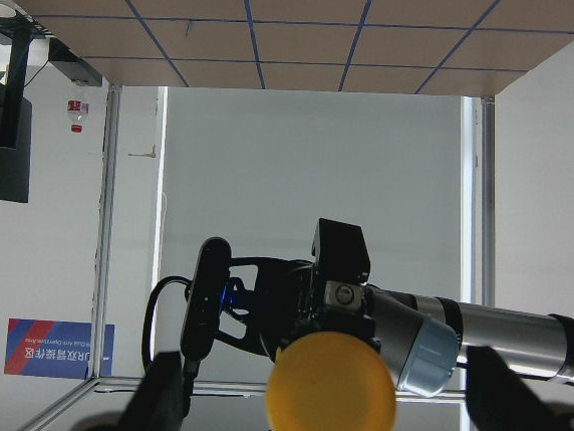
Determine the lateral and vertical displacement of the end effector required to align it with the cap in the tool frame.
[A] 0.01 meters to the right, 0.03 meters up
[B] 0.01 meters to the right, 0.03 meters down
=> [B] 0.01 meters to the right, 0.03 meters down
How much does the wrist need to advance for the fingertips to be even with the cap?
[A] 0.10 meters
[B] 0.07 meters
[C] 0.04 meters
[D] 0.16 meters
=> [C] 0.04 meters
